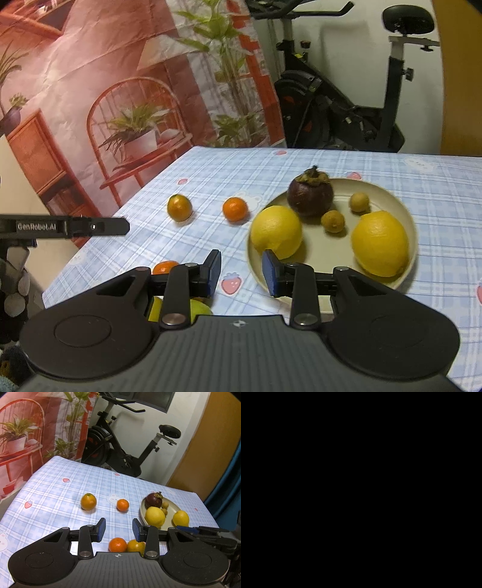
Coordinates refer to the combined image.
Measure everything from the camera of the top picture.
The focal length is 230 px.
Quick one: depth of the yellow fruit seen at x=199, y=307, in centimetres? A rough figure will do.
19 cm from the camera.

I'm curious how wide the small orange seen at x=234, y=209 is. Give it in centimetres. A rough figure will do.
I'd estimate 4 cm.

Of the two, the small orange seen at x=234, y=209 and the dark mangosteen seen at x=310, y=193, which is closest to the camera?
The dark mangosteen is the nearer one.

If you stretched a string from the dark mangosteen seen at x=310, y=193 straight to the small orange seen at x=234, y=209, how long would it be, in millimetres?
~111 mm

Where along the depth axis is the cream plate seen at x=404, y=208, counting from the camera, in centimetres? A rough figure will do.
Its depth is about 21 cm.

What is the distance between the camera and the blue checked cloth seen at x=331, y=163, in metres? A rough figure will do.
Looks like 0.38 m.

